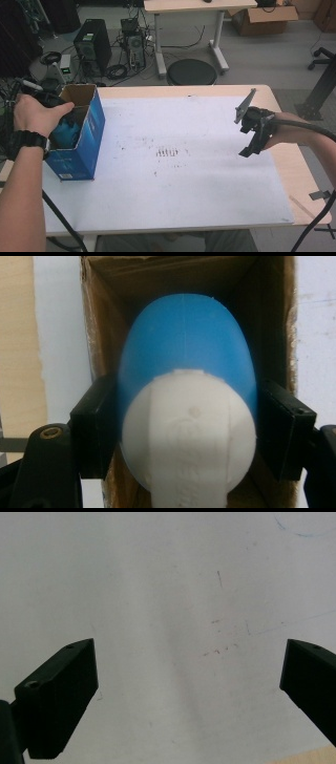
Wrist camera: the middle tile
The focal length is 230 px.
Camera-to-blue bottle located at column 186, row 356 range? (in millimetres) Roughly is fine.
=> 74
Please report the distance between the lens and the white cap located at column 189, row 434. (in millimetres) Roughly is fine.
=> 58
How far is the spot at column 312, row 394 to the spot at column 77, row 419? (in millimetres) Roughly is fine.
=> 280
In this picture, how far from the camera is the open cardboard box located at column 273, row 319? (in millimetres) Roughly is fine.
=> 123
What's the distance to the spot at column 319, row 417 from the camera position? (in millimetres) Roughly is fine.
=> 271
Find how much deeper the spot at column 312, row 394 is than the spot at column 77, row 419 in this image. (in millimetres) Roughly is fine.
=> 200
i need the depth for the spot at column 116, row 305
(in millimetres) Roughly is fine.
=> 147
